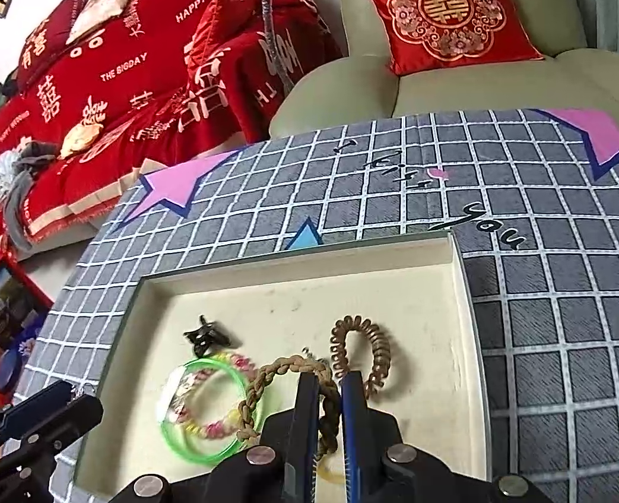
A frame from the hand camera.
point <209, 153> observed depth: 0.956 metres
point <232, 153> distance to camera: 0.533 metres
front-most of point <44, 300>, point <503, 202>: point <503, 202>
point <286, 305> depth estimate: 0.293 metres
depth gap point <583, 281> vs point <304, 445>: 0.145 metres
